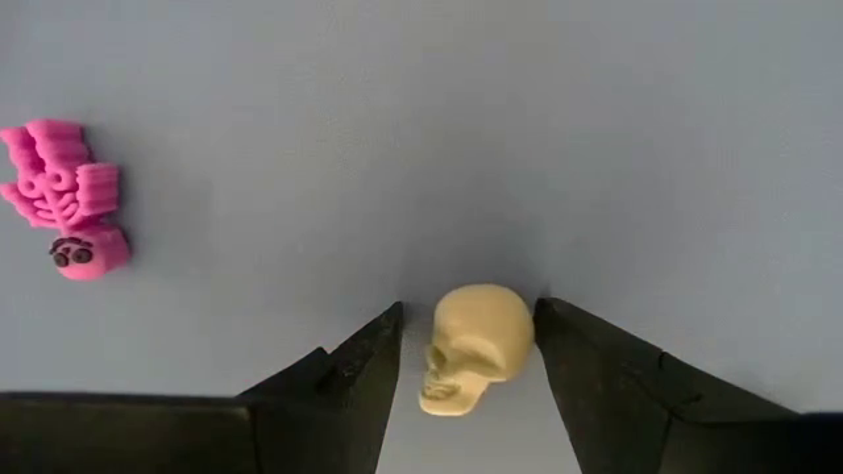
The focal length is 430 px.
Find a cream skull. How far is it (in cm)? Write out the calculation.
Location: (478, 353)
Edge pixels: (469, 411), (490, 285)
Size in pixels = sqrt((490 - 469)^2 + (411 - 285)^2) = 128 px
Physical size ≈ 3.1 cm
Distance = focal length * physical size / size in pixels = 430 * 3.1 / 128 = 10.4 cm
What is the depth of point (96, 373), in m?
0.116
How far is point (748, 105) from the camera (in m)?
0.098
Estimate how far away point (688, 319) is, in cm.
11.2
